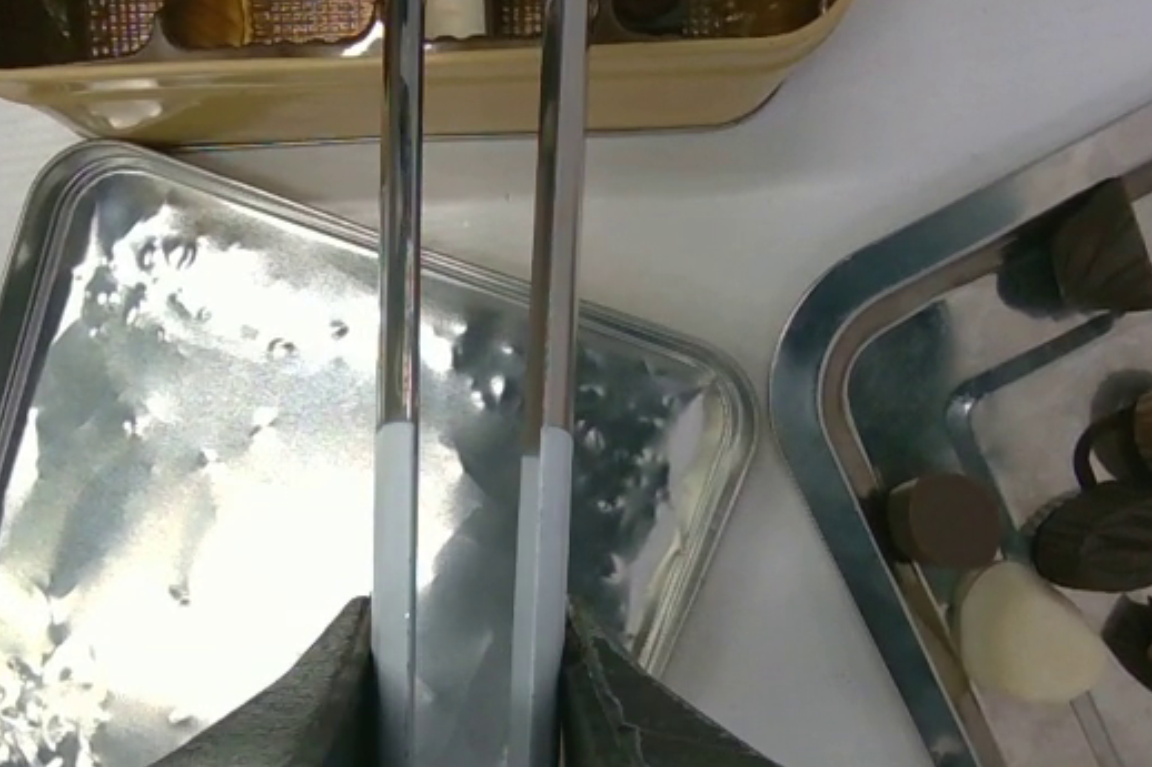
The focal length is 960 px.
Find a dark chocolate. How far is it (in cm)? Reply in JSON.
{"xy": [1121, 536], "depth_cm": 22.3}
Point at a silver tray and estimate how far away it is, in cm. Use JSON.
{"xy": [937, 374], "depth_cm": 23.5}
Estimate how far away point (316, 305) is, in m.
0.238
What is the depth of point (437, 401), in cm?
23.9
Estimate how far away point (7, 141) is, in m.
0.239
